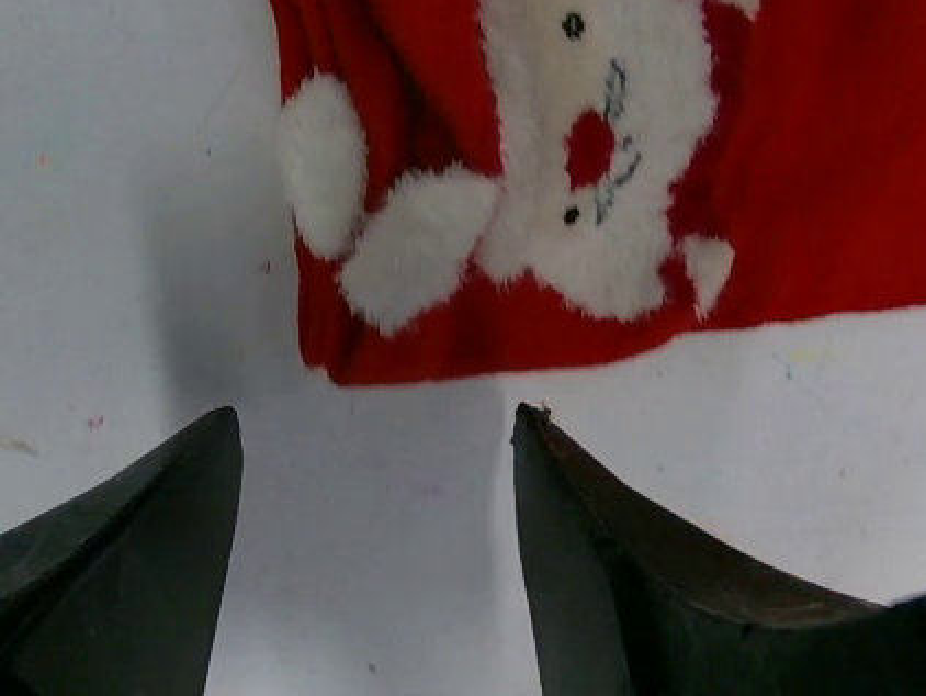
Query: fingertips to the sock at (646, 73) under 14 cm?
Result: yes
